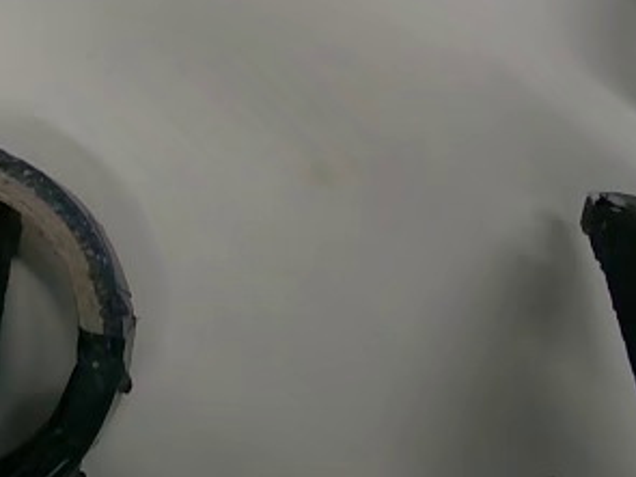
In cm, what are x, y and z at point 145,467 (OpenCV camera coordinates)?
(-2.0, 2.6, 9.7)

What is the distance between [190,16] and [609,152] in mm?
57

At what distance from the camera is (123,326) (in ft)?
0.323

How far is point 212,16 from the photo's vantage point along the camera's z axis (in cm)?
10.8

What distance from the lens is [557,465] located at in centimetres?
10.5

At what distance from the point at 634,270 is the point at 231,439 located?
1.91 inches

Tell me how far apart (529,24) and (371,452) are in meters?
0.058

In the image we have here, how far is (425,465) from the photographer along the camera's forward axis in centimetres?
10.3

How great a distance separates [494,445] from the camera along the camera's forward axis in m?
0.105

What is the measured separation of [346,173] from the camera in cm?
10.7

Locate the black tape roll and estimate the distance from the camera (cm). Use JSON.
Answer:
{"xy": [83, 281], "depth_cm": 9.7}

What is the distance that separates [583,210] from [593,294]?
11 mm

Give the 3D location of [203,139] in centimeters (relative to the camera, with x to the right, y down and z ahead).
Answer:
(-1.5, -1.2, 10.5)

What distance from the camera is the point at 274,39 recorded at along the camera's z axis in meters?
0.108

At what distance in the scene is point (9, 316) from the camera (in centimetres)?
9.7
